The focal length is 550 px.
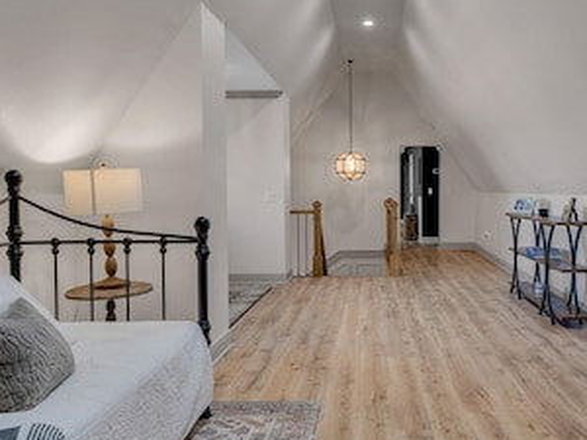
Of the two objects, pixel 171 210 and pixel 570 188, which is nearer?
pixel 171 210

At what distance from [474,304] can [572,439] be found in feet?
10.5

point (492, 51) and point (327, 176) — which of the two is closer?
point (492, 51)

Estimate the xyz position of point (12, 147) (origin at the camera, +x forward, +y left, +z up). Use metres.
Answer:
(3.22, 1.48, 0.40)

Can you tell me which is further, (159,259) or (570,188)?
(570,188)

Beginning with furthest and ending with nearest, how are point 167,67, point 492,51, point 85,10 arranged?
point 492,51
point 167,67
point 85,10

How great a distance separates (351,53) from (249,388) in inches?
267

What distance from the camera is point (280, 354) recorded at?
4.17m

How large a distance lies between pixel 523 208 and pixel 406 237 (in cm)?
483

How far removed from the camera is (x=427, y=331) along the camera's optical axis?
4679mm

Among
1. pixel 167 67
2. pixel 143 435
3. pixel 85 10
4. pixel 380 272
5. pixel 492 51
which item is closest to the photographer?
pixel 143 435

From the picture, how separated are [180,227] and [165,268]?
0.29 meters

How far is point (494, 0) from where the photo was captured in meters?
3.98

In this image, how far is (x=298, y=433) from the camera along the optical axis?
281 centimetres

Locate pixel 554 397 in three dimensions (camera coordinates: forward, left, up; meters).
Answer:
(3.06, -1.51, -1.03)

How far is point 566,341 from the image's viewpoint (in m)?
4.13

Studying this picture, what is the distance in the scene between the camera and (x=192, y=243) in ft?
12.3

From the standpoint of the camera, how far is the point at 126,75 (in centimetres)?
357

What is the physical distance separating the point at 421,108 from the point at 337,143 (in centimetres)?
170

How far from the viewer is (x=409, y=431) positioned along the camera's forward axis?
2.76m

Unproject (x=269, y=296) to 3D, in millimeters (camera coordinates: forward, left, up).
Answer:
(6369, 232, -847)

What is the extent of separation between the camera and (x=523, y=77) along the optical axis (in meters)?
4.45

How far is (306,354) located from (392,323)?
1.18m
